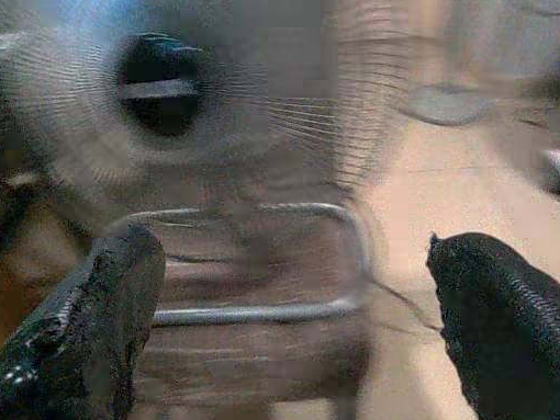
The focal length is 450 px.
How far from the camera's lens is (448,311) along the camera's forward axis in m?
0.094

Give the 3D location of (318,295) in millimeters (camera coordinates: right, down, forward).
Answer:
(48, 107, 555)

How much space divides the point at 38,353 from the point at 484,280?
73 mm

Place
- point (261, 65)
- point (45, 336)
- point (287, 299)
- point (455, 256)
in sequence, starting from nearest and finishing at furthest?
point (45, 336), point (455, 256), point (261, 65), point (287, 299)

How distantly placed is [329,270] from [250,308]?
0.111 metres

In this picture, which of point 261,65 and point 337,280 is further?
point 337,280

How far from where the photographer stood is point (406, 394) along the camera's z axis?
33.68 inches

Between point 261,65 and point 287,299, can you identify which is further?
point 287,299

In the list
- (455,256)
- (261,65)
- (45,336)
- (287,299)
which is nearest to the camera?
(45,336)

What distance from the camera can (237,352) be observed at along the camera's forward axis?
20.62 inches

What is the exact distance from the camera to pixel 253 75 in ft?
1.304

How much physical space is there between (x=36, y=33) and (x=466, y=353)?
42.9 centimetres

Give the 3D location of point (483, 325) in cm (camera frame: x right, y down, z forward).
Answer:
(3.7, 2.1, 8.1)

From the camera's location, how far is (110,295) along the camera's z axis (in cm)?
7.1

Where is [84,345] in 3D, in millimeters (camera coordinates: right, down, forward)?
(-28, 20, 63)

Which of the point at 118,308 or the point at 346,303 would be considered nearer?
the point at 118,308

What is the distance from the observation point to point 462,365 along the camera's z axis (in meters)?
0.088

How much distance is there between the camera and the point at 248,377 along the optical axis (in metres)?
0.526

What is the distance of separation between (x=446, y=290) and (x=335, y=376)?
0.468 meters

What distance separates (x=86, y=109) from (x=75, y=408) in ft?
1.356

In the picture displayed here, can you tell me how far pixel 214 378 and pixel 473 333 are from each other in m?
0.493

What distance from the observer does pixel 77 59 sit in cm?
39.8

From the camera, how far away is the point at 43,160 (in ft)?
1.479
